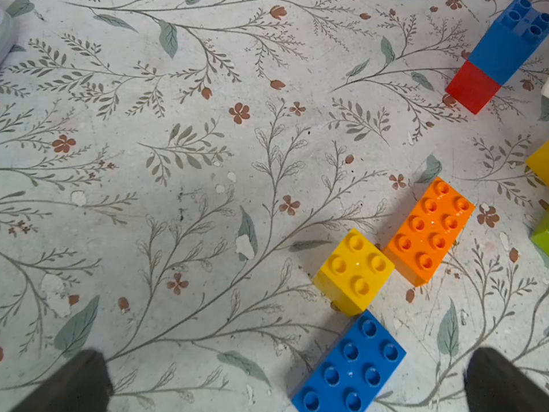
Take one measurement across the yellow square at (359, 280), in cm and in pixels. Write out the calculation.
Actual size ≈ 3.2 cm
Edge pixels: (329, 256), (377, 294)
Apparent size = √((377 − 329)² + (294 − 256)²) = 61 px
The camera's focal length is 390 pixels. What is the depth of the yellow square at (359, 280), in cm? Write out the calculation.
Distance from the camera = focal length × actual size / apparent size = 390 × 3.2 / 61 = 20.5 cm
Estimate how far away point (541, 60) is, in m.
0.341
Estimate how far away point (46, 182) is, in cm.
26.1
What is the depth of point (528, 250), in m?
0.266
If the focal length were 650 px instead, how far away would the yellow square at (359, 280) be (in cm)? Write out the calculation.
Distance from the camera = focal length × actual size / apparent size = 650 × 3.2 / 61 = 34.1 cm
